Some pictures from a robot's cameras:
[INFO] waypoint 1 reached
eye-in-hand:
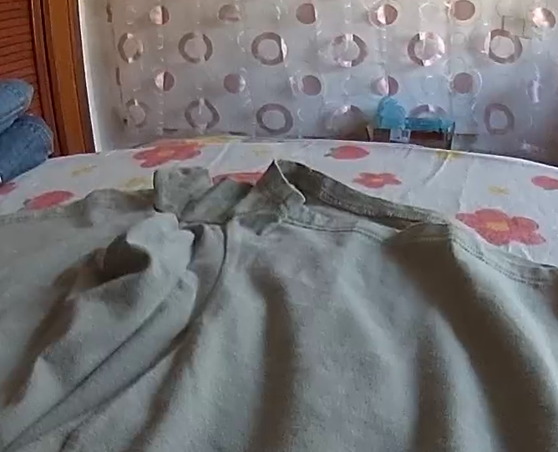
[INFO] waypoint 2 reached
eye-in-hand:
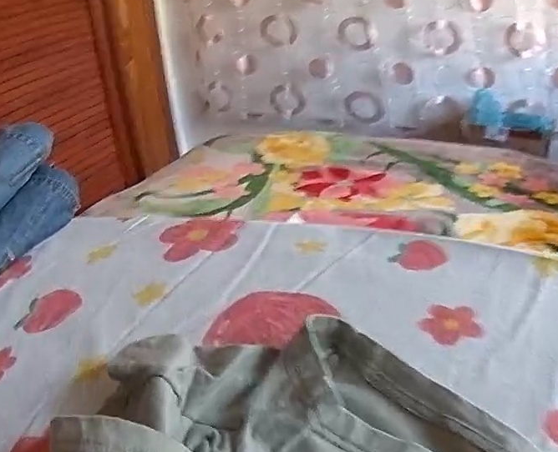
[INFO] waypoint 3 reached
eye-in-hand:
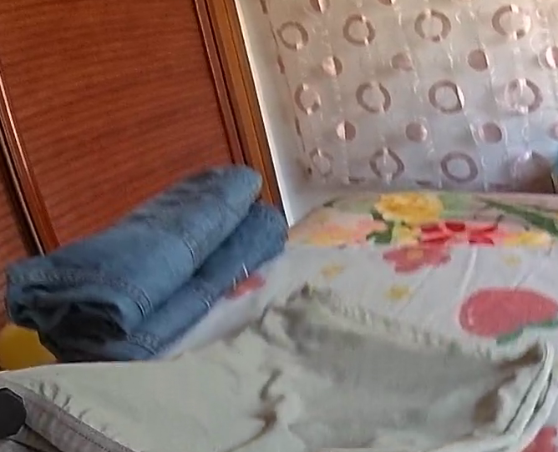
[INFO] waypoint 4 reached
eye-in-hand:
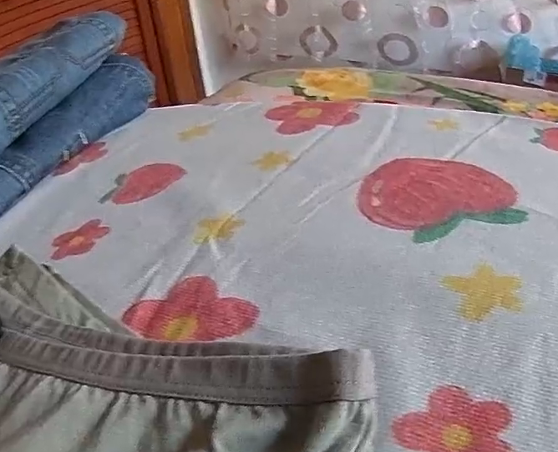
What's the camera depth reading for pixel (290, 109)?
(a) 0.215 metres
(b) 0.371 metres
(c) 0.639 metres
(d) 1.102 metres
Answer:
(b)
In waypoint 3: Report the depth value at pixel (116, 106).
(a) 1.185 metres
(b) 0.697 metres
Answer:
(a)
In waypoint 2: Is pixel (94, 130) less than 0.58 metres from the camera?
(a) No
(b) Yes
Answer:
(a)
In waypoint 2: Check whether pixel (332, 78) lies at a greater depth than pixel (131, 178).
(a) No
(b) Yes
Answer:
(b)
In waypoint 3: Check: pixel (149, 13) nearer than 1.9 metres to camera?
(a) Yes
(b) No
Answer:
(a)
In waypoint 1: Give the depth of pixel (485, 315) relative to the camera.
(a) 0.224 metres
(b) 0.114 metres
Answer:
(a)
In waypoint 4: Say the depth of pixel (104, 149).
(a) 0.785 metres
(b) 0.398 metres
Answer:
(b)
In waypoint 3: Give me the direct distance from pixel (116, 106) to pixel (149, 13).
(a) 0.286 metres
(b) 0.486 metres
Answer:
(a)
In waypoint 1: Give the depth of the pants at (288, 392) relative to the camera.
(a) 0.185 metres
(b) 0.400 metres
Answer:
(a)
